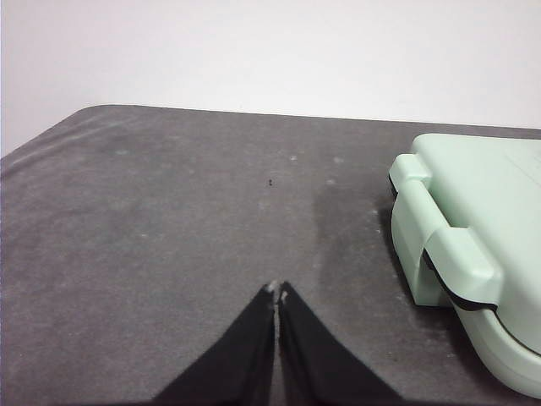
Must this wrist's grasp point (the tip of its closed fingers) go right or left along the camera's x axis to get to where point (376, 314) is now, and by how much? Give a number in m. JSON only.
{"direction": "right", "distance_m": 0.074}

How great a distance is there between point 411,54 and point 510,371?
1.885 feet

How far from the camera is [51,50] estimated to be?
2.178 ft

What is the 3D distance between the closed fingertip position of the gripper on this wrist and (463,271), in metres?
0.145

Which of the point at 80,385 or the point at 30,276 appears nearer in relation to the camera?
the point at 80,385

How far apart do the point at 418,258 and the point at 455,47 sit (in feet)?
1.682

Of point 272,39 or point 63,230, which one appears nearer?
point 63,230

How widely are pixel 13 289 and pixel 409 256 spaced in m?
0.306

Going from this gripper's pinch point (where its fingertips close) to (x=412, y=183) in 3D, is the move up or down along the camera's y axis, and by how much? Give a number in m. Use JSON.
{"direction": "up", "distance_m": 0.047}

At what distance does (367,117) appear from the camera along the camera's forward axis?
0.712m

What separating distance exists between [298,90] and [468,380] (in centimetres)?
55.1

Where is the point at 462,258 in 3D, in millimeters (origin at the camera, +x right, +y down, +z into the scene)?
(110, 32, 227)

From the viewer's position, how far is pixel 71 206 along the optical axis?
40.1 cm

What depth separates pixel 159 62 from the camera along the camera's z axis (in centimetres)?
67.0

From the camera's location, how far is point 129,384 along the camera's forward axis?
0.764 feet

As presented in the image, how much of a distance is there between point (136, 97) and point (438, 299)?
0.614 metres

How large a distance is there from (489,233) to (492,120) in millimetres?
562

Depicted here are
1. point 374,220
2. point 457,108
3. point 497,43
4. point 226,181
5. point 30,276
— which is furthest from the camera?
point 457,108

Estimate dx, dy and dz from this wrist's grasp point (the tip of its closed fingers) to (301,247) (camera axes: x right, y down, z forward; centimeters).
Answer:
(2.2, 1.2, 23.7)

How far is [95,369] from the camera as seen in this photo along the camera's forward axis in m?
0.241

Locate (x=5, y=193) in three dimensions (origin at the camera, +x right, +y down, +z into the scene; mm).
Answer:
(-296, -11, 420)

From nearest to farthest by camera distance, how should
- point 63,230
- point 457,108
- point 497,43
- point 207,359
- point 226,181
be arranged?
point 207,359 → point 63,230 → point 226,181 → point 497,43 → point 457,108

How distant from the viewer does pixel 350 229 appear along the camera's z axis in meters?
0.390

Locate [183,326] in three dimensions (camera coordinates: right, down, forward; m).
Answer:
(-0.066, 0.087, 0.272)

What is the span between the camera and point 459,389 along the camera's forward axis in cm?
24.0

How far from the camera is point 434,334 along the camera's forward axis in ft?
0.910

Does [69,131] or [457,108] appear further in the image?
[457,108]
